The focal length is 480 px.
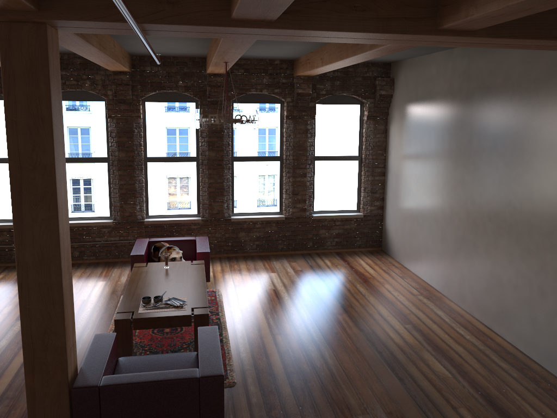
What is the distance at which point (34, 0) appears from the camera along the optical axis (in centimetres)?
287

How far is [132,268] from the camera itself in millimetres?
6124

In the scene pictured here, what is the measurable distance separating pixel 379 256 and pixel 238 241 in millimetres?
2526

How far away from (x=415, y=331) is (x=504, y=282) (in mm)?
1152

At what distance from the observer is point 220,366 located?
370 cm

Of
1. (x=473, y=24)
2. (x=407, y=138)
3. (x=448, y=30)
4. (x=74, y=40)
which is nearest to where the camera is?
(x=473, y=24)

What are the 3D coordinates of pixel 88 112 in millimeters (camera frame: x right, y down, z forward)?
(-3120, -1210, 7907)

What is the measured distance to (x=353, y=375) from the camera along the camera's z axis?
4.70 m

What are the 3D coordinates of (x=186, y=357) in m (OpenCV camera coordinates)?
(-0.82, 1.51, 4.28)

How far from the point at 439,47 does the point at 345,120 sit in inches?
103

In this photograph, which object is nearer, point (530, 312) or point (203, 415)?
point (203, 415)

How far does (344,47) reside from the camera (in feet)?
17.9

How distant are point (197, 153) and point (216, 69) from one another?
72.3 inches

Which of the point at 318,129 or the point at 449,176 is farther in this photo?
the point at 318,129

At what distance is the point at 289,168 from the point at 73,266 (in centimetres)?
394

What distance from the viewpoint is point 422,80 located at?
24.0ft

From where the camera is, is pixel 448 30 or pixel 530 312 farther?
pixel 530 312

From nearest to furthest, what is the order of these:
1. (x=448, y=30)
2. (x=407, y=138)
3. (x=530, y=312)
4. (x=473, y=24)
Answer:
(x=473, y=24) → (x=448, y=30) → (x=530, y=312) → (x=407, y=138)

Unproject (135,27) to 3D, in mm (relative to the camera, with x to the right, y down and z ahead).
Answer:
(-845, -938, 2839)

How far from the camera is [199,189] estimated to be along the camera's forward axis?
8389mm

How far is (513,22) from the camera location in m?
3.54

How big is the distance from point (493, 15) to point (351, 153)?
591 centimetres

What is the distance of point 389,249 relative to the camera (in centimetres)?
868
